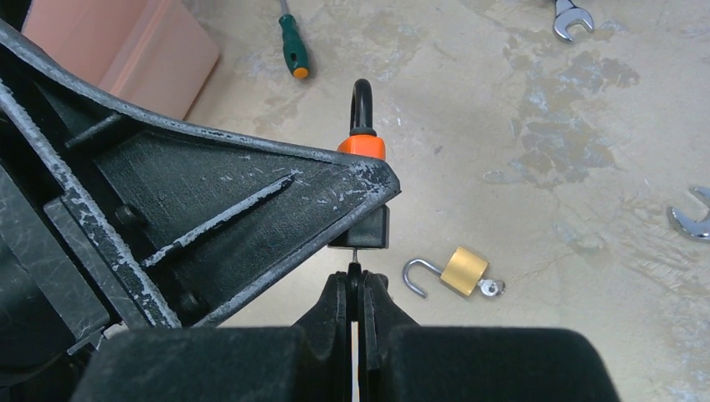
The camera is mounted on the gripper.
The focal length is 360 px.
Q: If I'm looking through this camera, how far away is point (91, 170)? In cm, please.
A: I'd estimate 9.9 cm.
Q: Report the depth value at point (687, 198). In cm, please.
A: Maybe 31.0 cm.
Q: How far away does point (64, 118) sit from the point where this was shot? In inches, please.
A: I'd say 4.0 in.
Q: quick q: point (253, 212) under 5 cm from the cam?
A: Nope
